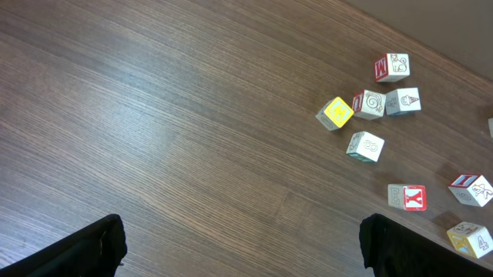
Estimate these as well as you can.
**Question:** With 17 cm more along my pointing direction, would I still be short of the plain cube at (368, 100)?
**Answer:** yes

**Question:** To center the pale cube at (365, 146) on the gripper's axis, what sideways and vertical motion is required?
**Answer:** It's 15 cm right and 7 cm down in the gripper's frame.

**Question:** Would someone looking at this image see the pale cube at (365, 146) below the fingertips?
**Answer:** No.

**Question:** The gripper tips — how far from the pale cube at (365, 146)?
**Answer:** Estimated at 26 cm.

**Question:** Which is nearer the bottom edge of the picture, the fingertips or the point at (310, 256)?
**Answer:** The point at (310, 256) is nearer the bottom of the picture than the fingertips.

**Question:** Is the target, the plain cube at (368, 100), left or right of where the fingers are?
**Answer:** right

